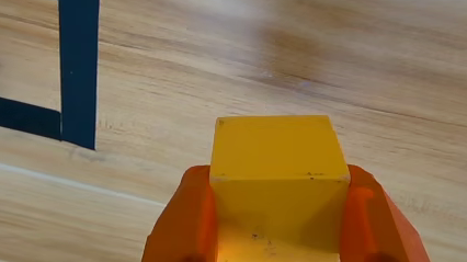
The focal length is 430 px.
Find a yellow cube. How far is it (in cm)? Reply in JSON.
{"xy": [278, 172], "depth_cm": 12.8}
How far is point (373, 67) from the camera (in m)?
0.206
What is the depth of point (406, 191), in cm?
24.2
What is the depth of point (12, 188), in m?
0.274
